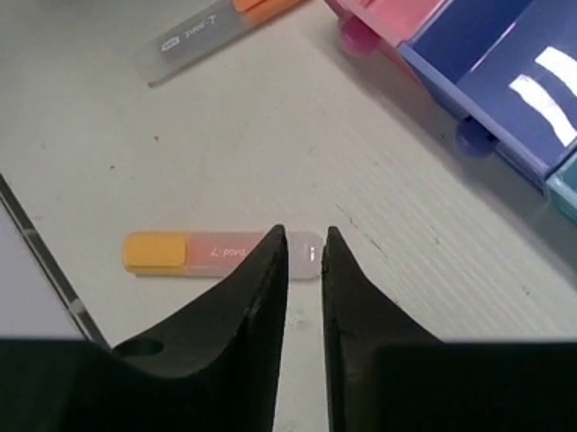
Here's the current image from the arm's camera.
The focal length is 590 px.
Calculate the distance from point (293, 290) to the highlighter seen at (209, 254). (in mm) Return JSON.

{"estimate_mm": 49}

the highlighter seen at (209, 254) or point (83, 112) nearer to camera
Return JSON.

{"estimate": "highlighter seen at (209, 254)"}

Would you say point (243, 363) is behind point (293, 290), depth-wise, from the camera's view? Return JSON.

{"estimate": false}

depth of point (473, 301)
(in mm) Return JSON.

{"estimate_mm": 274}

